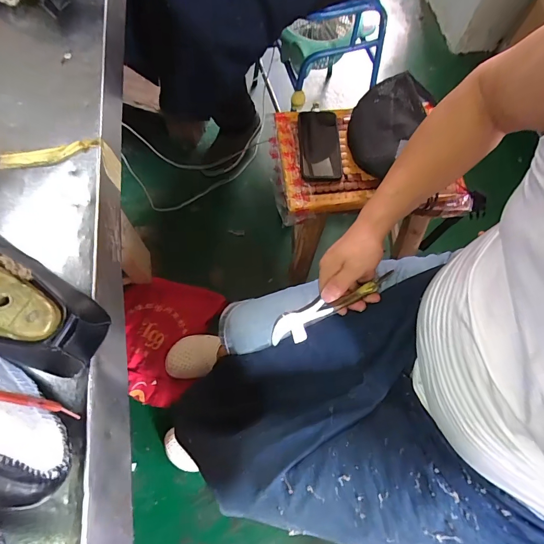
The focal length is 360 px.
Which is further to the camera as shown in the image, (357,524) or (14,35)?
(14,35)

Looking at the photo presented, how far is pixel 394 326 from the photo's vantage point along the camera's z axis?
0.495m

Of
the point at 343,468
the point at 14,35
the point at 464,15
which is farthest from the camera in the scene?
the point at 464,15

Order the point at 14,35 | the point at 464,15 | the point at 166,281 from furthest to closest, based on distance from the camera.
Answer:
1. the point at 464,15
2. the point at 166,281
3. the point at 14,35

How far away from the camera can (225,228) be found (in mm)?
1106

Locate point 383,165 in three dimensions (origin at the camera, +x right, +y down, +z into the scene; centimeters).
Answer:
(20.8, -19.8, 67.4)

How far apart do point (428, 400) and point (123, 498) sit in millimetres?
347

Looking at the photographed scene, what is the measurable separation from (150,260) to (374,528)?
2.664ft

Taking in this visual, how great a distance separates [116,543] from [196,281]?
809 millimetres

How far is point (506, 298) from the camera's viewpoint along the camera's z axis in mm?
336

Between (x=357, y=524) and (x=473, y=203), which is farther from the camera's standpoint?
(x=473, y=203)

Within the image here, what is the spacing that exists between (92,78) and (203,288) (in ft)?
2.174

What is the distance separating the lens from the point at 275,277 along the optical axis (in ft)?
3.656

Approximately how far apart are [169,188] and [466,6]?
3.833 ft

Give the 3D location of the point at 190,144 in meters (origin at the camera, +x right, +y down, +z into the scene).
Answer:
(-0.276, -0.432, 1.227)

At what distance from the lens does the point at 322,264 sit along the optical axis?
0.486 m

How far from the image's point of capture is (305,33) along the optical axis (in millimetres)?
930

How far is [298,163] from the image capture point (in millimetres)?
690

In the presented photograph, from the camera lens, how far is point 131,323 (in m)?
0.991

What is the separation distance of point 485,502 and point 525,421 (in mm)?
177

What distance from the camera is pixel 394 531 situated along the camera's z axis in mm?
412

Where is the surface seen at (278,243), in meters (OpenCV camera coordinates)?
(0.019, -0.090, 1.119)

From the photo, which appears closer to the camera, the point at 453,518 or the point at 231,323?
the point at 453,518
